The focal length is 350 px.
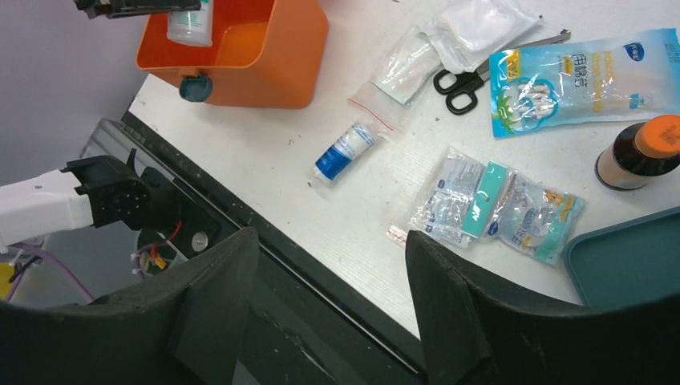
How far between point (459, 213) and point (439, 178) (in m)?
0.044

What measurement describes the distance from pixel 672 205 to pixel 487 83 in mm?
208

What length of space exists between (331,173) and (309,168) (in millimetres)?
51

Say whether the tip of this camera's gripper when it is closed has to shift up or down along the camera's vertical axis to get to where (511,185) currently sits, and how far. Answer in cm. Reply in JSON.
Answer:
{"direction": "up", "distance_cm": 2.4}

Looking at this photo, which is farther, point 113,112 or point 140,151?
point 113,112

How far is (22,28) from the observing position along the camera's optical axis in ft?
1.718

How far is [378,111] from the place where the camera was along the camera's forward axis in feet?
1.424

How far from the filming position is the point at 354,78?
46.9cm

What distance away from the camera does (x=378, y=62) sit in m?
0.459

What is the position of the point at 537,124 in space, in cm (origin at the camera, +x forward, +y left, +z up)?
(35.8, -20.8, 7.0)

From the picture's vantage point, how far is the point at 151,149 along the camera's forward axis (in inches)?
24.11

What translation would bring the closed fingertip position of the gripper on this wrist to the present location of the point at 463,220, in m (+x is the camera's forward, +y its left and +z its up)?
(0.210, -0.133, -0.011)

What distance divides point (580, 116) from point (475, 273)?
33.6 cm

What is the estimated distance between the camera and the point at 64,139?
2.108 feet

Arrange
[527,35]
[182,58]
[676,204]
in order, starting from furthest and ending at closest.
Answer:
[182,58] → [527,35] → [676,204]

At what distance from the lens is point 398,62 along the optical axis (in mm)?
440

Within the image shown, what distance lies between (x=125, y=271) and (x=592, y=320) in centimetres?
66.4

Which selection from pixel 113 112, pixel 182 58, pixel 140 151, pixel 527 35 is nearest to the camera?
pixel 527 35

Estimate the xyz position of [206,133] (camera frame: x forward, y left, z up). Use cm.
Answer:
(56.3, 21.2, 9.4)

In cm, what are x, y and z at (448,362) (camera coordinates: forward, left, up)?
(9.2, -3.0, -4.6)

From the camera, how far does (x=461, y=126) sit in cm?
39.9

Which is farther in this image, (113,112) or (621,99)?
(113,112)

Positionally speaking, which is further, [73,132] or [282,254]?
[73,132]

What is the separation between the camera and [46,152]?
24.84 inches

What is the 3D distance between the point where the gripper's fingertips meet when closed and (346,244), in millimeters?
282

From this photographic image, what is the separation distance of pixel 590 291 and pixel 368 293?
0.714ft

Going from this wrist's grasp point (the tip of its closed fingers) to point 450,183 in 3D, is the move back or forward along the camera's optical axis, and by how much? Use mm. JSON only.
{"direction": "forward", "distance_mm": 221}
